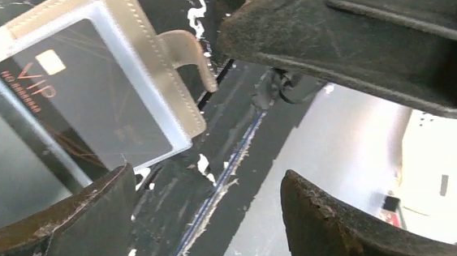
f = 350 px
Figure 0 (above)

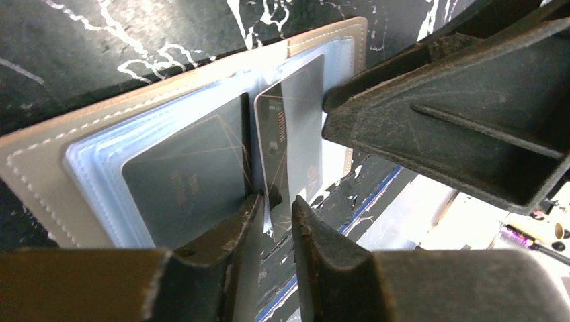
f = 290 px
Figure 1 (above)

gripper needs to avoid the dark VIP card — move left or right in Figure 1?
right
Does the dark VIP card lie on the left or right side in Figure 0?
left
